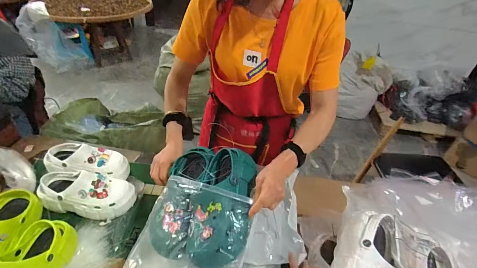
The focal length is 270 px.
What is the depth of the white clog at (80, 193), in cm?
77.8
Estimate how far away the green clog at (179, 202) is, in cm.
61.8
